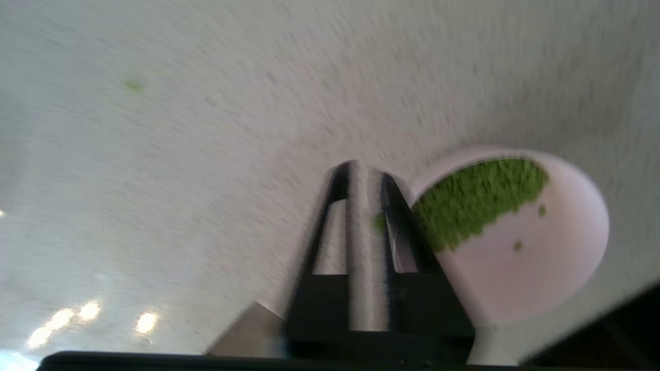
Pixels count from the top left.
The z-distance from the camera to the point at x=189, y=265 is 26.5 centimetres.
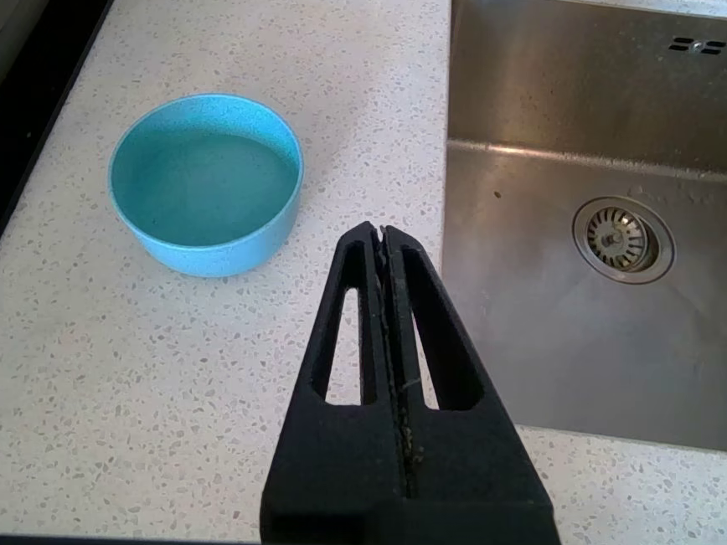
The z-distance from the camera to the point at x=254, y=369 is 33.2 centimetres.
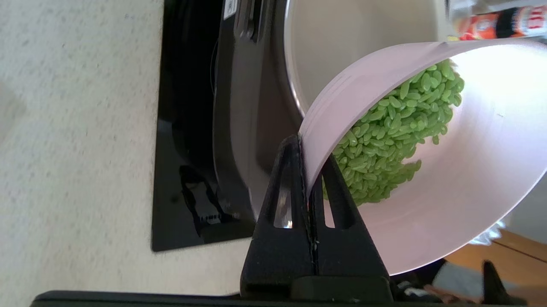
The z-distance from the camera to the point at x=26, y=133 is 27.5 centimetres.
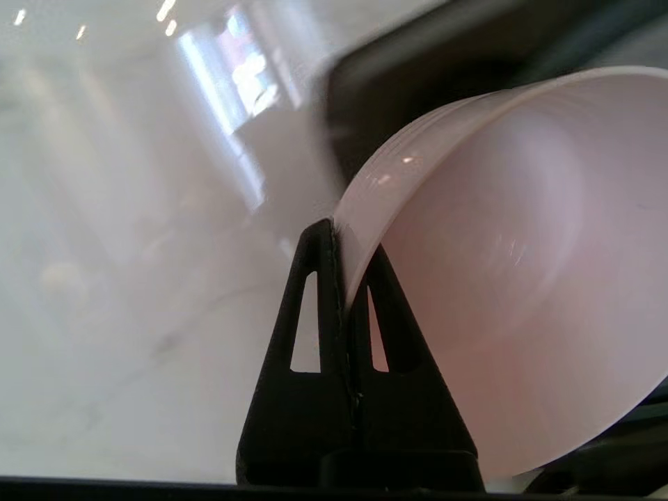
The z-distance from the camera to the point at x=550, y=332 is 19.4 centimetres.
